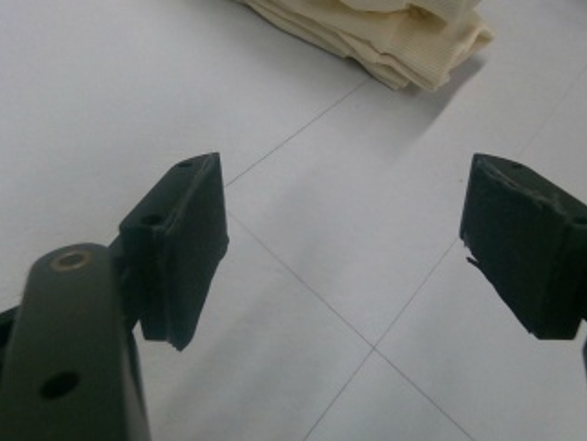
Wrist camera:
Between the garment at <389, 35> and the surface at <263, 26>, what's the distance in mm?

75 mm.

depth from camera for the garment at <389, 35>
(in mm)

214 mm.

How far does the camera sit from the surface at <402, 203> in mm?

190 mm.

